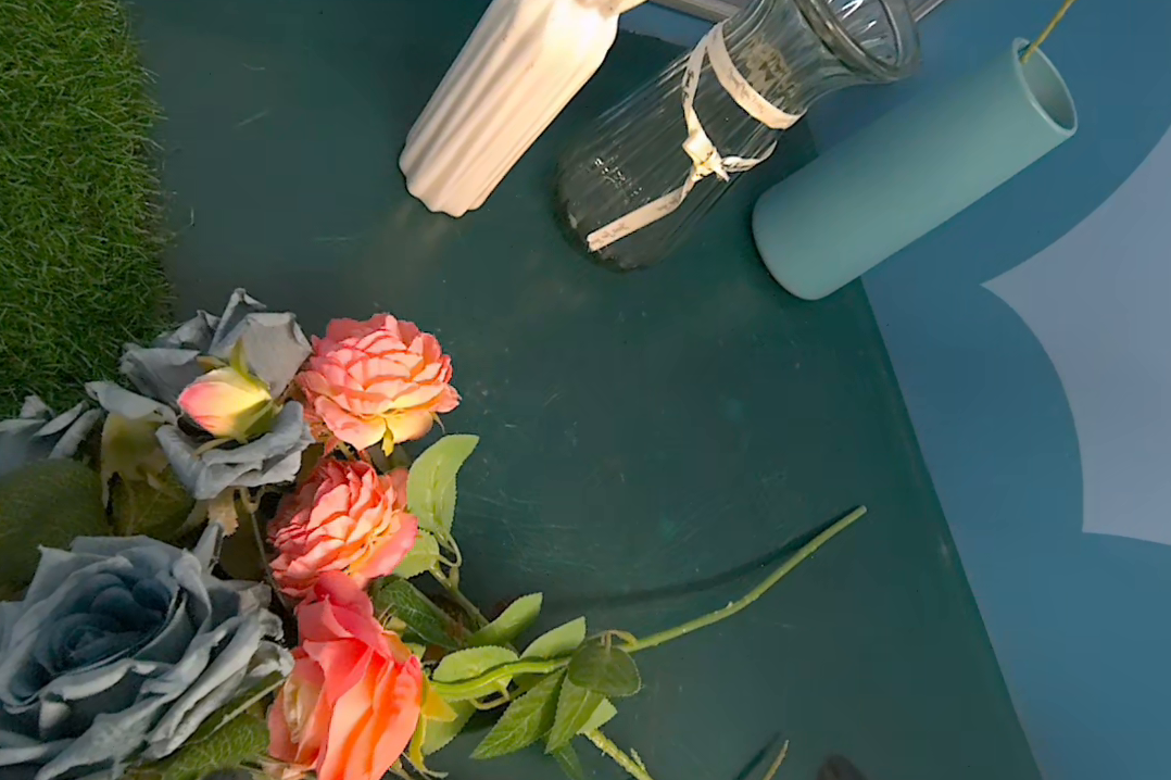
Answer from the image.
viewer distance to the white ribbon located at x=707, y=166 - 40.7 cm.
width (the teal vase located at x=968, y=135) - 8.2 cm.
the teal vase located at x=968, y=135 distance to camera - 47.4 cm.
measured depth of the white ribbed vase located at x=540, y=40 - 33.2 cm.
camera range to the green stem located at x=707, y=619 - 44.3 cm.
